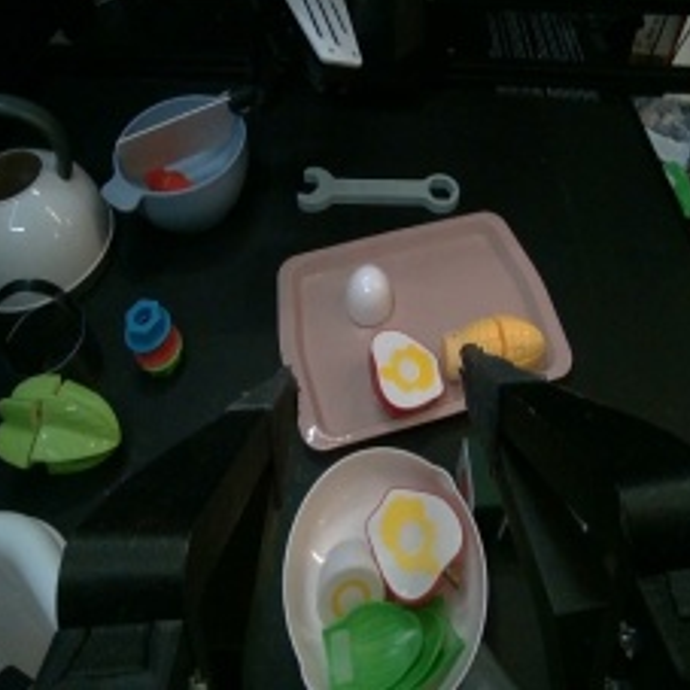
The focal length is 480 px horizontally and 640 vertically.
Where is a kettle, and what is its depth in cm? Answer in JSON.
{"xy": [28, 202], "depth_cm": 39.0}
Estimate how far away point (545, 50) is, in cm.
62.0
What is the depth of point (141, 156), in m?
0.455
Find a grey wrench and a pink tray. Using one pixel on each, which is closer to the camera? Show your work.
Grey wrench: pixel (378, 193), depth ≈ 48.5 cm
Pink tray: pixel (326, 345), depth ≈ 39.9 cm
Compare the depths: 39.9 < 48.5
Answer: pink tray
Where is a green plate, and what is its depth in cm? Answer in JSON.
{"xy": [375, 645], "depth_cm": 24.3}
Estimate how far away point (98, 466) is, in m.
0.344
